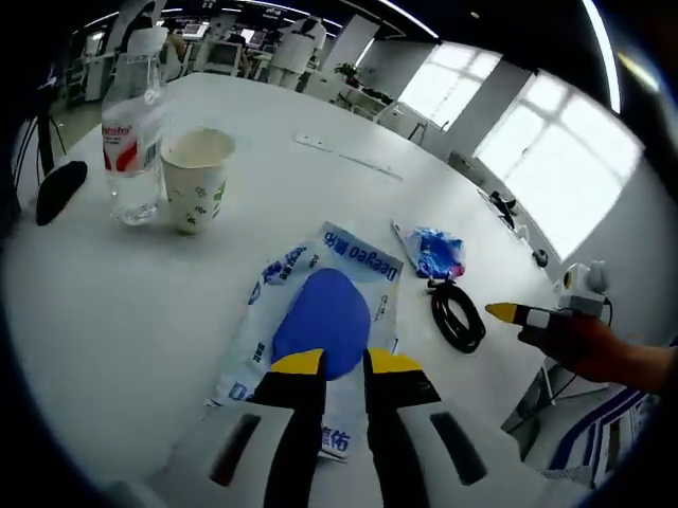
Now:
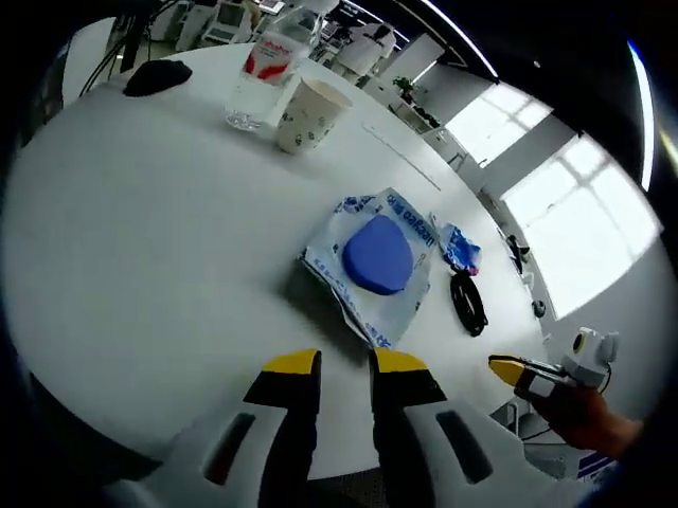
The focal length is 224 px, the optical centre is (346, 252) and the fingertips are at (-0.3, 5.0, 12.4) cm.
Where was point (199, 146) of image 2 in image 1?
[100, 269]
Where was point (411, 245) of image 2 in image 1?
[365, 292]
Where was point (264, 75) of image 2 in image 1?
[122, 166]
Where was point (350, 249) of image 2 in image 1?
[282, 338]
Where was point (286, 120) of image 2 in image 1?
[169, 200]
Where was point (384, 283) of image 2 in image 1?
[333, 364]
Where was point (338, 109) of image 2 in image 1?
[214, 170]
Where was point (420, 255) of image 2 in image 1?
[379, 300]
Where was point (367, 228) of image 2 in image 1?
[301, 296]
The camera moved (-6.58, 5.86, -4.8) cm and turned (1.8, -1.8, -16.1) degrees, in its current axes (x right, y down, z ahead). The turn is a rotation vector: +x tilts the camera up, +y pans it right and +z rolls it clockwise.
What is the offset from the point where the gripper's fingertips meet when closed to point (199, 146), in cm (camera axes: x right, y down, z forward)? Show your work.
Same point in image 1: (100, 269)
Lens distortion: too large to triangulate
Estimated depth ~ 15.5 cm
Right of the camera ~ -13.4 cm
Down from the camera ~ -9.7 cm
From the fingertips = (right, down, depth) - fingertips = (-13.4, -9.7, 15.5) - (-0.3, 5.0, 12.4) = (-13.1, -14.7, 3.1) cm
Would the fingertips close on that exact spot? no
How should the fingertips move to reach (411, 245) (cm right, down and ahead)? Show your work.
Same point in image 1: (365, 292)
Lens distortion: small
Without the rotation = (365, 292) rotated by (-1.8, 1.8, 16.1) degrees = (359, 304)
Parallax in y = 304 - 245 = 59 px
Pixels from centre = 304 - 252 = 52 px
Depth = (focal length * move down - pixels from centre * move ahead) / parallax = (224 * 5.86 - 52 * (-4.8)) / 59 = (1312.64 - (-249.6)) / 59 = 1562.24 / 59 = 26.5 cm
Right of the camera ~ 7.9 cm
Down from the camera ~ -0.9 cm
From the fingertips = (right, down, depth) - fingertips = (7.9, -0.9, 26.5) - (-0.3, 5.0, 12.4) = (8.2, -5.9, 14.1) cm
Would the fingertips close on that exact spot? no
